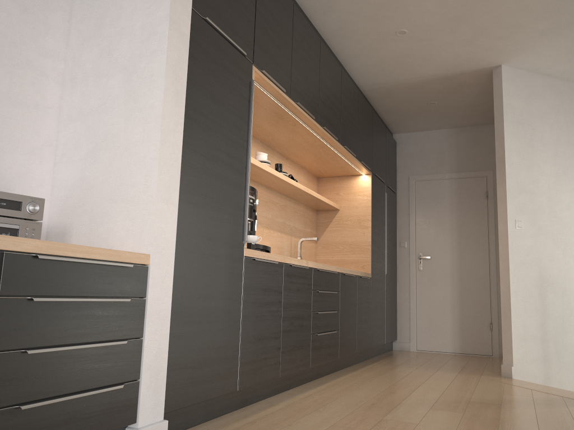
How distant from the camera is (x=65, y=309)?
159cm

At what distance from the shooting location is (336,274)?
4022 millimetres

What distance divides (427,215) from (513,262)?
76.6 inches

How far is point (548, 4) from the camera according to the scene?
351cm

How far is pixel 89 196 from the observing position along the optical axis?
7.07ft

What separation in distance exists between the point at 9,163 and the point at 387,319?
440cm

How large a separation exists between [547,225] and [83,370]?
159 inches

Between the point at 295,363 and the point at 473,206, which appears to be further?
the point at 473,206

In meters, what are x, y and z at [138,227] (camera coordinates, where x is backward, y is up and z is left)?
(-2.02, -0.05, 0.60)

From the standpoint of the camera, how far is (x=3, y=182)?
6.72 ft

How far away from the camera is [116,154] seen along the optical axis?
6.99 feet

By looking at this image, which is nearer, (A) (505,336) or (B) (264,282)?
(B) (264,282)

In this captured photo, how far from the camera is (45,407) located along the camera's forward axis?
1509 mm

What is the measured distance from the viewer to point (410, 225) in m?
6.13

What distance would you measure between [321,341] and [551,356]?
2046mm

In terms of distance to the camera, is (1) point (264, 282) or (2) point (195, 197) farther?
(1) point (264, 282)

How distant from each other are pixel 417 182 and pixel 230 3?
4108 millimetres

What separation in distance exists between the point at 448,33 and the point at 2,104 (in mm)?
3254

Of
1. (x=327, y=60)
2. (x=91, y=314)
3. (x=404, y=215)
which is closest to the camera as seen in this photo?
(x=91, y=314)

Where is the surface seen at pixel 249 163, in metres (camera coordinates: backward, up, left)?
(-2.73, 0.28, 0.21)

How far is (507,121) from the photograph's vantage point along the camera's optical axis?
172 inches

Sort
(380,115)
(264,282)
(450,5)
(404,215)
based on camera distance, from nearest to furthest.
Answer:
(264,282) < (450,5) < (380,115) < (404,215)

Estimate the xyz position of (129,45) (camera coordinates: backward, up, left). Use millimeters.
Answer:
(-2200, 750, 696)
